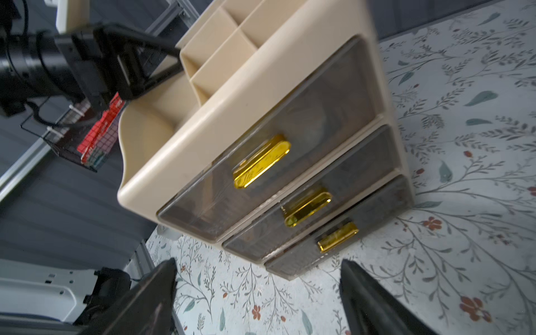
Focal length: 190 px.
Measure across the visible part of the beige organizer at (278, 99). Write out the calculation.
Physical size: about 25.7 cm
Opposite edges: (119, 131), (397, 131)
Size in the image = 397 - 119 = 278 px
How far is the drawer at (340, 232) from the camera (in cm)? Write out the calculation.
Physical size: about 18.5 cm
Opposite edges: (277, 274), (409, 188)
Size in the image = sqrt((409 - 277)^2 + (274 - 188)^2) = 158 px
Depth = focal length * physical size / size in the image = 190 * 18.5 / 158 = 22.2 cm
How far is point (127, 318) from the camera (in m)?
0.061
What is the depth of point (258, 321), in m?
0.280
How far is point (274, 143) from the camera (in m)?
0.132
